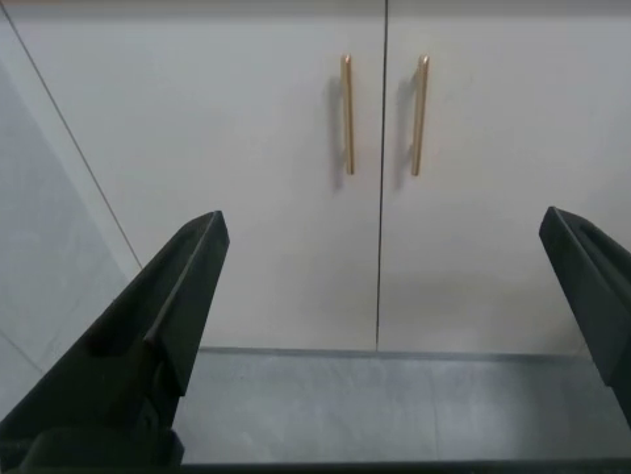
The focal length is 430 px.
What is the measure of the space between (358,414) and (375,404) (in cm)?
4.1

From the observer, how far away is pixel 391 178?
21.88 inches

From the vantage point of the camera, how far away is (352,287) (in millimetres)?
720

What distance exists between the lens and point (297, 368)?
0.95 m

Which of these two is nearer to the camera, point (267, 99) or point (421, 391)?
point (267, 99)

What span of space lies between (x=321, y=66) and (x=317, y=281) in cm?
36.1

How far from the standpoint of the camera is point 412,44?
433 mm

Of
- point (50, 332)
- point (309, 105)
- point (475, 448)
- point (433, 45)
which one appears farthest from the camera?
point (475, 448)

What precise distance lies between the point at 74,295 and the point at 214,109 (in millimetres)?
346

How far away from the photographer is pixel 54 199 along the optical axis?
59.9cm

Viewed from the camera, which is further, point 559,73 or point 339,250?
point 339,250

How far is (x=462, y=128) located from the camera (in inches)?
19.40

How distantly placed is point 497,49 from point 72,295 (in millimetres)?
632

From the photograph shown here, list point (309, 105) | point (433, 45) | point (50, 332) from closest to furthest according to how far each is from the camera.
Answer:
point (433, 45) < point (309, 105) < point (50, 332)

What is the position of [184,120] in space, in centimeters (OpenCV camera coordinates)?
(-15.5, -13.9, 53.1)

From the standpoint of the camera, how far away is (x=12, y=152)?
1.746ft

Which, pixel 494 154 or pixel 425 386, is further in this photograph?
pixel 425 386

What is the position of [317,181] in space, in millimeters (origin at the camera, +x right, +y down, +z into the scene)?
(4, -74, 573)

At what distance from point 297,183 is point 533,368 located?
694 millimetres

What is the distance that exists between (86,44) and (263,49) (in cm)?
19.1

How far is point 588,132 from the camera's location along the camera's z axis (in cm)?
47.5

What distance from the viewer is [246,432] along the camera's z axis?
0.87m

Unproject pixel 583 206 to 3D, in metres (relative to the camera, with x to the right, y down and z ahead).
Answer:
(0.361, -0.042, 0.549)
